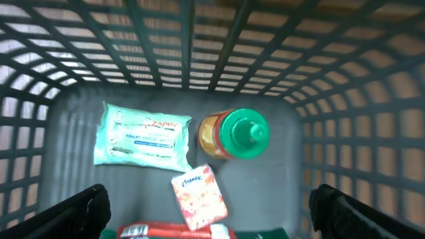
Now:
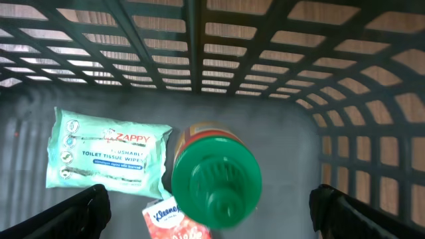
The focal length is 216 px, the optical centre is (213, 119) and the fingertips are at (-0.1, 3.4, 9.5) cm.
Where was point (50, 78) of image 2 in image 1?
[100, 78]
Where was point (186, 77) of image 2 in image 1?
[208, 78]
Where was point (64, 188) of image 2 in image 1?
[109, 164]
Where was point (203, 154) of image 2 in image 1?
[238, 117]
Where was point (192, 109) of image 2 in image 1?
[206, 104]
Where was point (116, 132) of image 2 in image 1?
[151, 120]
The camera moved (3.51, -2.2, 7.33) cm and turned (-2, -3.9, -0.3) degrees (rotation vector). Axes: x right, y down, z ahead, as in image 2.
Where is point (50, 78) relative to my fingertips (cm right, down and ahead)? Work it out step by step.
Match in image 1: (100, 78)
Lens distortion: small
Corrected for the turn = (100, 78) rotated by (2, 3.9, 0.3) degrees = (118, 71)
Parallax in x = 118 - 50 = 68 px
Pixels from centre = 118 - 213 = -95 px
Depth = (focal length * move right - pixels from centre * move ahead) / parallax = (216 * 3.51 - (-95) * 7.33) / 68 = (758.16 - (-696.35)) / 68 = 1454.51 / 68 = 21.4 cm
Right of the camera ≈ -16.3 cm
Down from the camera ≈ -4.2 cm
From the fingertips = (right, down, depth) - fingertips = (-16.3, -4.2, 21.4) - (-0.1, 3.4, 9.5) = (-16.2, -7.6, 11.9) cm
Is that point where the fingertips would close? no
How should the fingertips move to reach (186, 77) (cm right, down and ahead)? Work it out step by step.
Match in image 1: (208, 78)
Lens distortion: small
Corrected for the turn = (208, 78) rotated by (2, 3.9, 0.3) degrees = (223, 70)
Parallax in x = 223 - 186 = 37 px
Pixels from centre = 223 - 213 = 10 px
Depth = (focal length * move right - pixels from centre * move ahead) / parallax = (216 * 3.51 - 10 * 7.33) / 37 = (758.16 - 73.3) / 37 = 684.86 / 37 = 18.5 cm
Right of the camera = (x - centre x) * depth / focal length = (186 - 213) * 18.5 / 216 = -2.3 cm
Down from the camera = (y - centre y) * depth / focal length = (77 - 119) * 18.5 / 216 = -3.6 cm
From the fingertips = (right, down, depth) - fingertips = (-2.3, -3.6, 18.5) - (-0.1, 3.4, 9.5) = (-2.2, -7.0, 9.0) cm
Is that point where the fingertips would close? no
